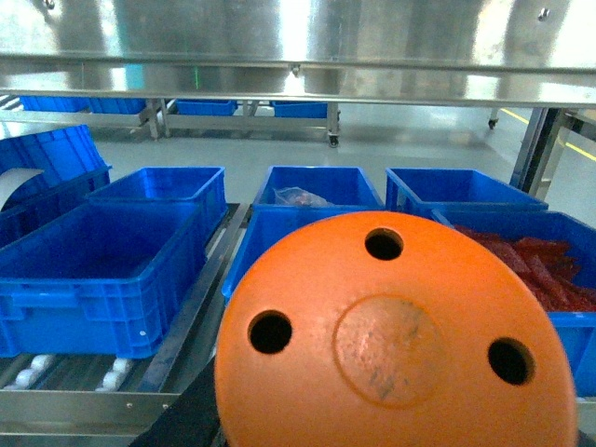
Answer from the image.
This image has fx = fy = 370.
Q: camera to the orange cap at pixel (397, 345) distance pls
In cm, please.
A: approx. 7.1 cm
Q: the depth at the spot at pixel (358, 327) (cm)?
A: approx. 7.4 cm
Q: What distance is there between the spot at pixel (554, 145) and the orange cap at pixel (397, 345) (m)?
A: approx. 1.352 m
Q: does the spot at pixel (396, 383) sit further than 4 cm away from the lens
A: yes
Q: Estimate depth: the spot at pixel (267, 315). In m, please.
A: approx. 0.078 m
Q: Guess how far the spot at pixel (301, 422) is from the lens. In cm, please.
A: approx. 6.7 cm
